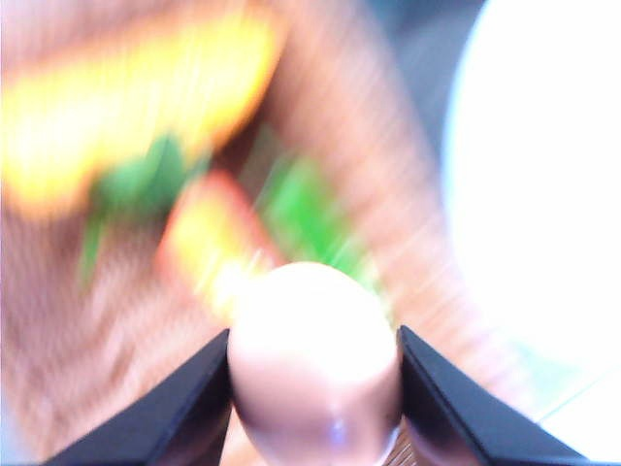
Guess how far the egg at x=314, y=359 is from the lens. Estimated at 10.6 centimetres.
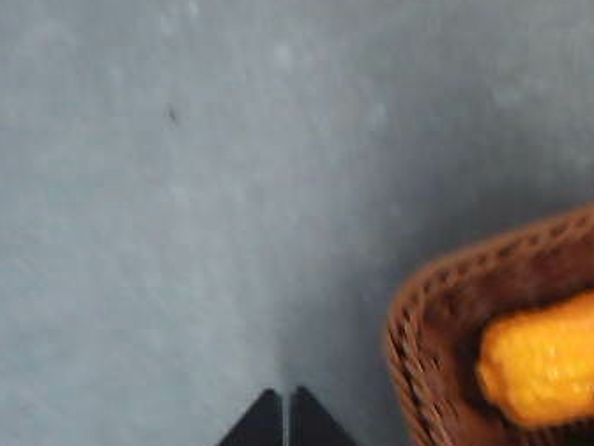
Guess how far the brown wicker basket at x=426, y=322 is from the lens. Estimated at 32.6 centimetres.
